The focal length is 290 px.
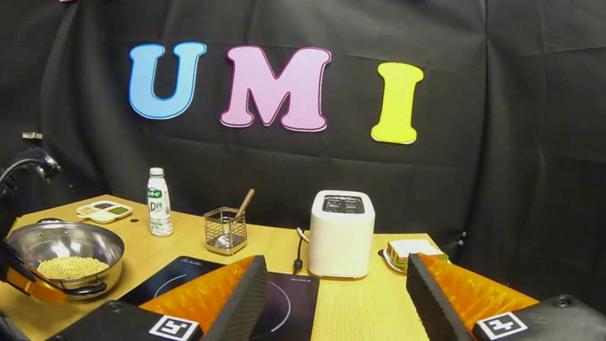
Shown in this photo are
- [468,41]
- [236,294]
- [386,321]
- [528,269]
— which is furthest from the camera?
[468,41]

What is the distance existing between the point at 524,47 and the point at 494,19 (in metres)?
0.22

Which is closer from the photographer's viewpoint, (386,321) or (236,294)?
(236,294)

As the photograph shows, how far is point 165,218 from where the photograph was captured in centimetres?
72.1

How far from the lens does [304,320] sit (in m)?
0.38

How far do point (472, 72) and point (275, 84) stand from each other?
0.73 m

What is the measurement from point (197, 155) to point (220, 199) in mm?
197

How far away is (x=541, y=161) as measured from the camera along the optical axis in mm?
694

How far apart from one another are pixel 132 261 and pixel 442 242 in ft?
3.44

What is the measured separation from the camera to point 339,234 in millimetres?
555

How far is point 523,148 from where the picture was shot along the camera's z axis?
767mm

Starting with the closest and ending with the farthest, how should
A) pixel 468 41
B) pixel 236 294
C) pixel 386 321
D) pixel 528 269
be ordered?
1. pixel 236 294
2. pixel 386 321
3. pixel 528 269
4. pixel 468 41

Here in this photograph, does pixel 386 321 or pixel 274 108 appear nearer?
pixel 386 321

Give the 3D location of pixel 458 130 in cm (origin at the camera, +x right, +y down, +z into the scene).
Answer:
(55.5, -14.8, 91.5)

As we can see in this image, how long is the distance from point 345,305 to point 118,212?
75.5 cm

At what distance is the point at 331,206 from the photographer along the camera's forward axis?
62.4cm

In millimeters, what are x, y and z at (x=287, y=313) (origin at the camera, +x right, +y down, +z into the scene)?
(-30, 250, 393)

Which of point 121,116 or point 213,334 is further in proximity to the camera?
point 121,116

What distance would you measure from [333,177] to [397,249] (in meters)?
0.41

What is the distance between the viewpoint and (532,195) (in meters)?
0.73

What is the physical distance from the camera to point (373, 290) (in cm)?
52.1

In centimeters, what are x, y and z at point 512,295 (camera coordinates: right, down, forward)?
(7.9, 6.1, 8.2)

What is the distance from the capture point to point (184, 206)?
3.400 ft
